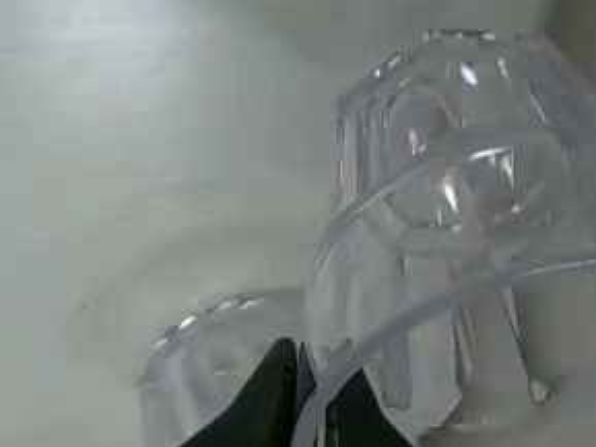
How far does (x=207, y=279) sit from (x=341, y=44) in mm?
90

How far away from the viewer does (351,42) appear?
0.229m

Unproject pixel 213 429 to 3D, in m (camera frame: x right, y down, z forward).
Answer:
(-0.010, 0.026, 0.101)

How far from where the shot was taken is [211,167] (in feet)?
0.788

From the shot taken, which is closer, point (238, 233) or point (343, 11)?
point (343, 11)

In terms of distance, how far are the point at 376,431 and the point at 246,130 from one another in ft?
0.488

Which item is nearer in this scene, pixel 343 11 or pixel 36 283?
pixel 343 11

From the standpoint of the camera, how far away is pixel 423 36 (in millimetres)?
233

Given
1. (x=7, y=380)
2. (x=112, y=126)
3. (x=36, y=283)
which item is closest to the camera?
(x=112, y=126)

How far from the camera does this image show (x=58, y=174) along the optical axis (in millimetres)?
225

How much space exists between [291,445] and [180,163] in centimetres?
14.7

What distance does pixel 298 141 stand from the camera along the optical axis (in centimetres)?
24.5

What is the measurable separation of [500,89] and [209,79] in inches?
3.32

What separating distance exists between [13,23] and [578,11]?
0.164m

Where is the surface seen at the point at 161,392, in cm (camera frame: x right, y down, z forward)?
(-4.9, 6.2, 29.6)

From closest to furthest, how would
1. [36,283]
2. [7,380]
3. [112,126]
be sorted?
[112,126]
[36,283]
[7,380]

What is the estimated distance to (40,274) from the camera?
24.4 cm

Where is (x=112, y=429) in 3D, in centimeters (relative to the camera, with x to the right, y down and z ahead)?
(-6.8, 7.7, 30.1)

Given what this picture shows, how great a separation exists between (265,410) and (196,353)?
18.6 cm

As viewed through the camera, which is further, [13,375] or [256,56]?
[13,375]

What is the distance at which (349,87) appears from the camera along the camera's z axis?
238 millimetres

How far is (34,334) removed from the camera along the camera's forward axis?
25.9cm

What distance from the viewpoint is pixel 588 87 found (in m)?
0.253
